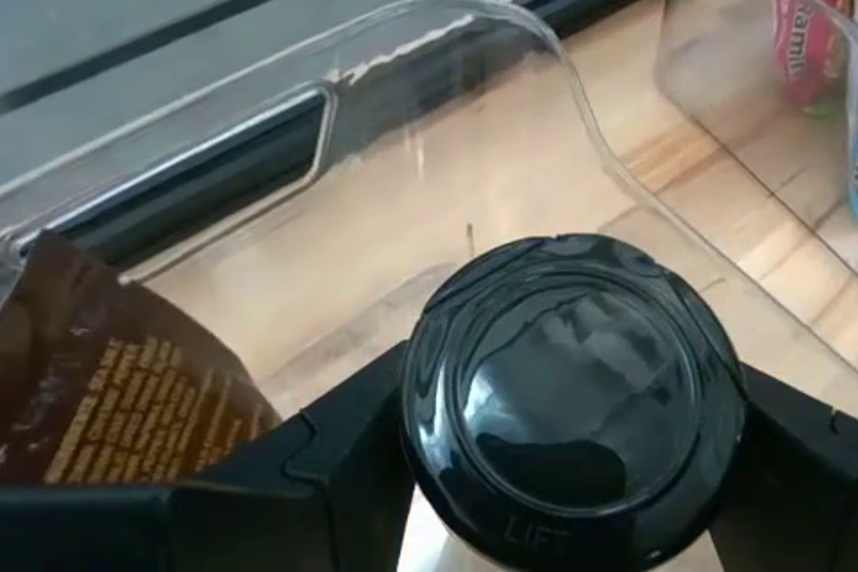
Dragging the mouse pointer from the brown packet at (77, 383) to the black-capped bottle at (572, 383) in this image, which way would it move, left or right? Format: JSON
Answer: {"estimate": "right"}
The arm must reach the brown packet at (77, 383), starting from the black-capped bottle at (572, 383); which direction across the image is that, left or right? Format: JSON
Answer: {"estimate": "left"}
